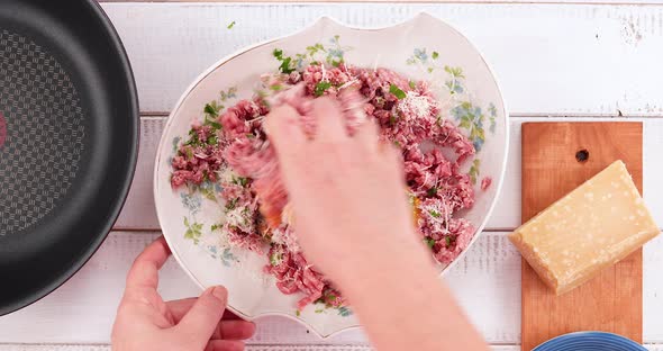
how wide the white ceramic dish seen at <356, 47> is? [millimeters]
320 mm wide.
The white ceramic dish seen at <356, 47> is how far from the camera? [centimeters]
The camera is 87.7 cm from the white ceramic dish seen at <356, 47>.
